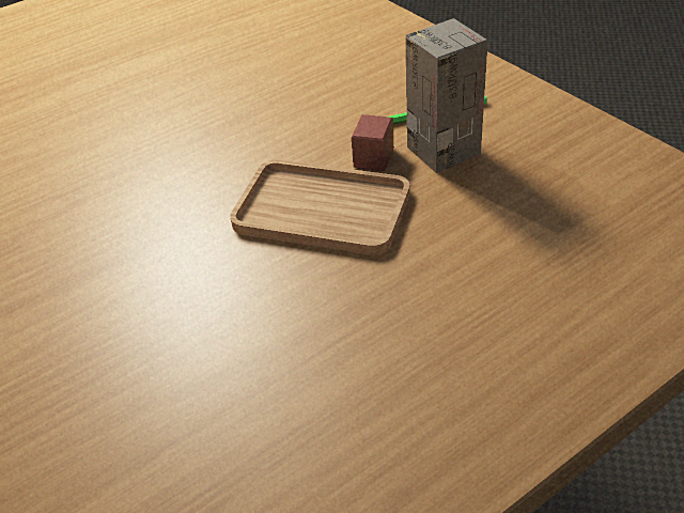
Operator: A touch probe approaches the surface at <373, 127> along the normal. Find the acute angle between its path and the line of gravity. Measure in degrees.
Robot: 0 degrees.
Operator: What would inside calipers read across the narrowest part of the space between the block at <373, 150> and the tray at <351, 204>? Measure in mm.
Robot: 14 millimetres.
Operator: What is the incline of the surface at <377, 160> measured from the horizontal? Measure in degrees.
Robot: 90 degrees.
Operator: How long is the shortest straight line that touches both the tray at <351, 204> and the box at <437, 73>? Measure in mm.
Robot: 32 millimetres.
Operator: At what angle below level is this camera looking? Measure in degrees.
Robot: 43 degrees.
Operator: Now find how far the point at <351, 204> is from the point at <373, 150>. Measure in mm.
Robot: 57 millimetres.
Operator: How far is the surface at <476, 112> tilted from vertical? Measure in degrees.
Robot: 0 degrees.
